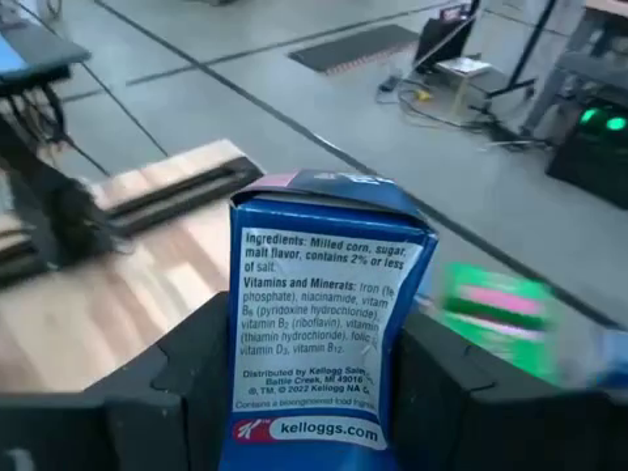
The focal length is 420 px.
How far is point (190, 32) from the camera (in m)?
3.748
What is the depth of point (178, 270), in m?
0.707
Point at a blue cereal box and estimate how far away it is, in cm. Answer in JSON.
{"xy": [319, 314], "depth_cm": 8.5}
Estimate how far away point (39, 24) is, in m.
1.029
